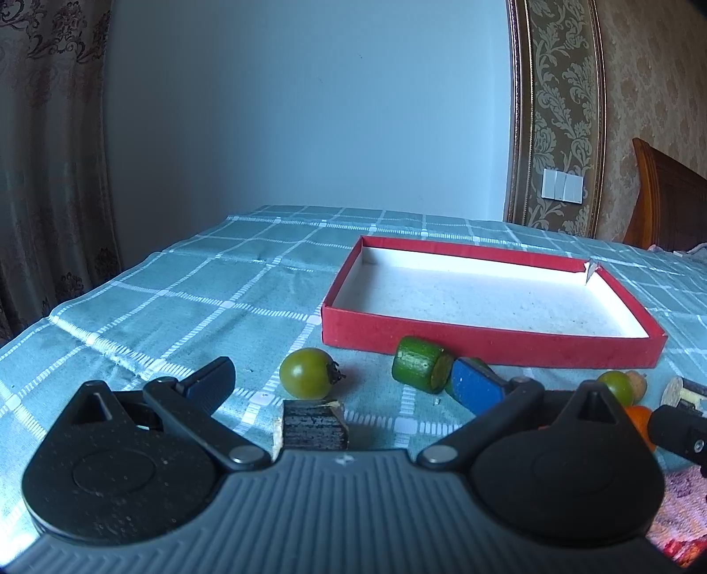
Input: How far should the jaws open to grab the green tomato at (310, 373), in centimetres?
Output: I'd estimate 3.2 cm.
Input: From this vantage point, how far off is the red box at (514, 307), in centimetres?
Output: It's about 30.2 cm away.
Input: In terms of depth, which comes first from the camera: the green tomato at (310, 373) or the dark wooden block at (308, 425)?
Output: The nearer one is the dark wooden block.
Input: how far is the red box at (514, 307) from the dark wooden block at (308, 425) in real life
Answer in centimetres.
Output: Straight line: 25.4 cm.
